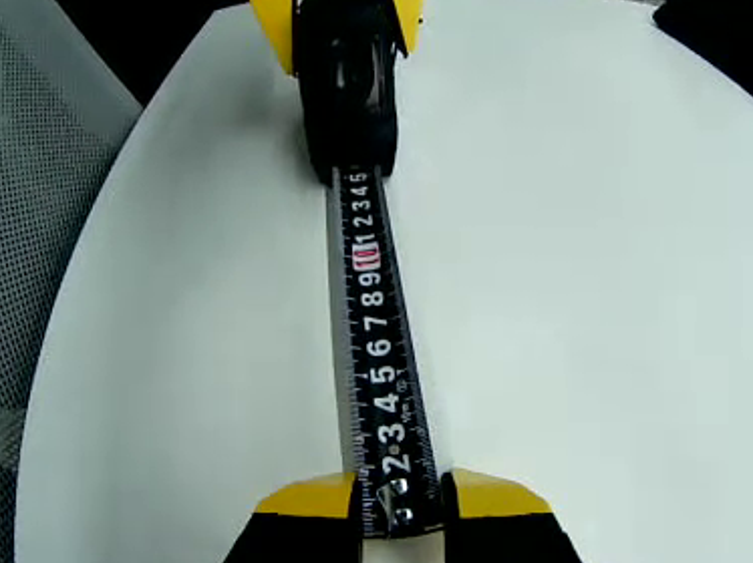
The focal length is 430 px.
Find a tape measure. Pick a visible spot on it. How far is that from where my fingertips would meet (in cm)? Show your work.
Where the fingertips would meet: pixel (403, 468), depth ≈ 12.5 cm
Tape measure: pixel (399, 483), depth ≈ 11.0 cm
Ahead = object depth - fingertip depth = 11.0 - 12.5 = -1.5 cm
Right of the fingertips ≈ -0.1 cm
Down from the fingertips ≈ -0.3 cm
Total distance = sqrt(ahead^2 + right^2 + down^2) = sqrt((-1.5)^2 + (-0.1)^2 + (-0.3)^2) = 1.5 cm
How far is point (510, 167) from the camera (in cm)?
21.5
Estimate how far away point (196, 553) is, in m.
0.106
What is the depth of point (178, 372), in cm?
14.7
